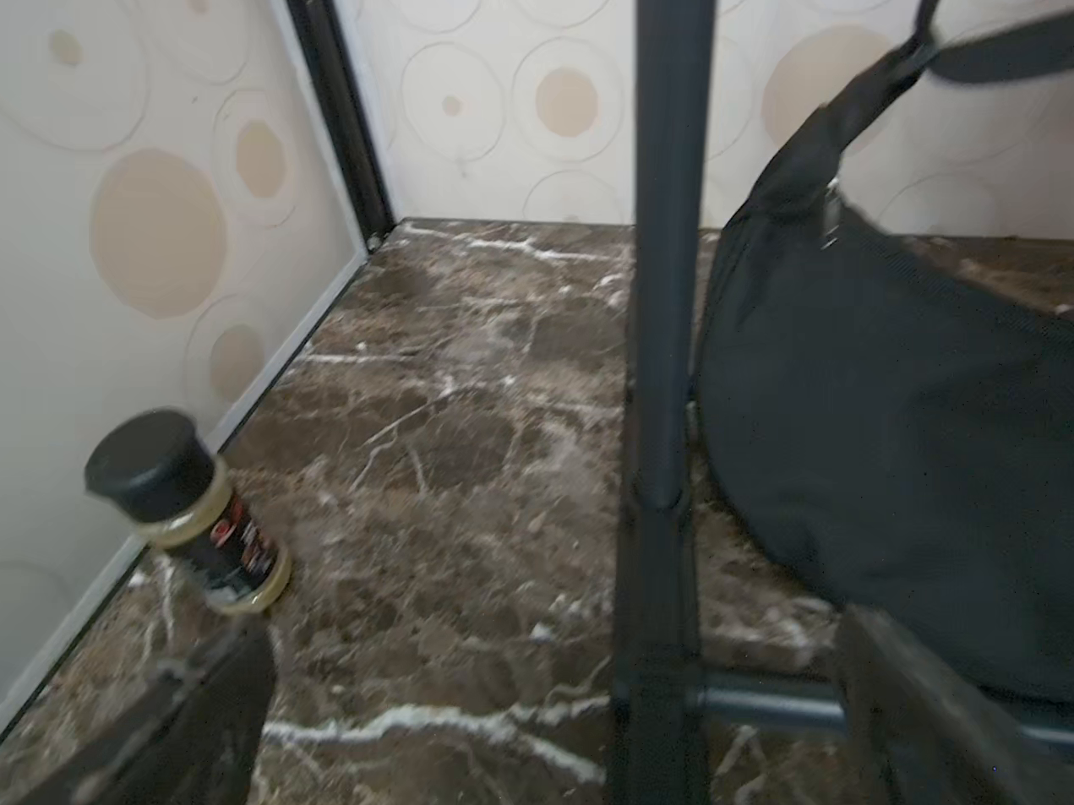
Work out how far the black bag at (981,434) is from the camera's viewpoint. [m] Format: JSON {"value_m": 0.266}
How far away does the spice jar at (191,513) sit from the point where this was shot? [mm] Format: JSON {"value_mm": 239}
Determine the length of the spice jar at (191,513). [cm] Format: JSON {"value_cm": 10.9}
